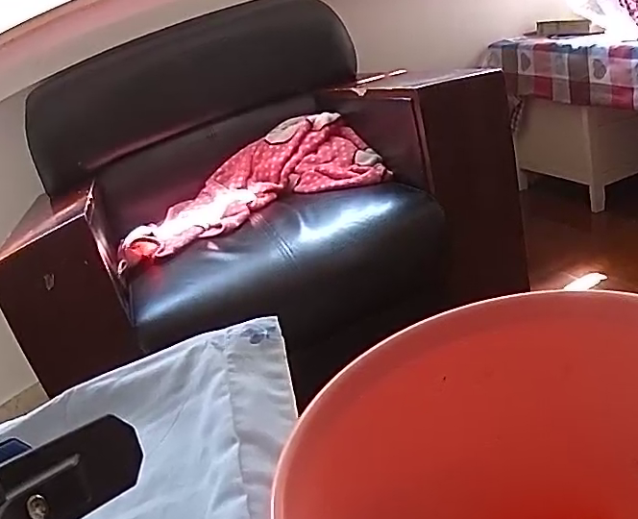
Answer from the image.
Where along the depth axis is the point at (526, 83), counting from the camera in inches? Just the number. 66.9
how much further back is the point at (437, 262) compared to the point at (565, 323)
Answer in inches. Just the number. 29.1
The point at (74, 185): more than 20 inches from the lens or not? yes
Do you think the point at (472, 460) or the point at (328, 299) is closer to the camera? point at (472, 460)
